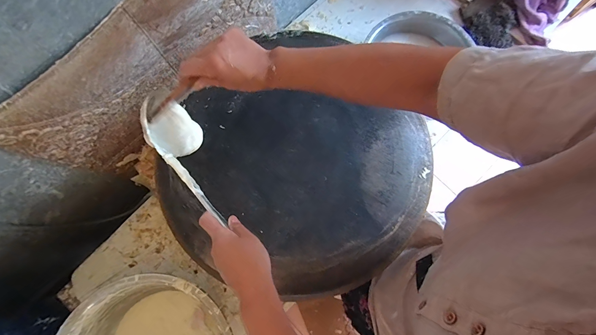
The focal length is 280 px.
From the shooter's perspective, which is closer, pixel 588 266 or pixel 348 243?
pixel 588 266

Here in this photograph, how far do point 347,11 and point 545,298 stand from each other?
983 mm

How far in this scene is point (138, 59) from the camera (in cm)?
59.3

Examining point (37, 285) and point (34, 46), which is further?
point (37, 285)

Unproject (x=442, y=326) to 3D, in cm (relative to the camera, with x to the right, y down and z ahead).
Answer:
(14.1, 15.5, 27.4)

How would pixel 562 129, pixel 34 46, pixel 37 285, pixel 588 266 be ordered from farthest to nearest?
pixel 37 285
pixel 34 46
pixel 562 129
pixel 588 266

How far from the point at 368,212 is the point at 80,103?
60.5 cm

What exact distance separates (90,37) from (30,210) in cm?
51.8

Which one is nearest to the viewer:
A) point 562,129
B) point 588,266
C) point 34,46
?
point 588,266

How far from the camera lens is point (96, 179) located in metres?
0.823

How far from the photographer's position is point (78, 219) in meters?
0.875

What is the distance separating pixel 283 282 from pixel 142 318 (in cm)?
50.7

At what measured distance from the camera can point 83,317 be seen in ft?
2.166

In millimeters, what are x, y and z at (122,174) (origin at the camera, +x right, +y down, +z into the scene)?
(-555, 23, 889)

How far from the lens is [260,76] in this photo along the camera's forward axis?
1.314ft

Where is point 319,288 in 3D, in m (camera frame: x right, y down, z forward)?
(0.039, 0.222, 0.516)

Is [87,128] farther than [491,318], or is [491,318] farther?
[87,128]

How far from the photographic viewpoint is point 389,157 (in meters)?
0.555

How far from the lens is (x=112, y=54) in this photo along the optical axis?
1.759ft

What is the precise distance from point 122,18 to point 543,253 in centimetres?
67.2

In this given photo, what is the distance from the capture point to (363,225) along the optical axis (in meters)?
0.530

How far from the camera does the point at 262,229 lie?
0.529 m

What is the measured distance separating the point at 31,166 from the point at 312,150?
0.622 metres
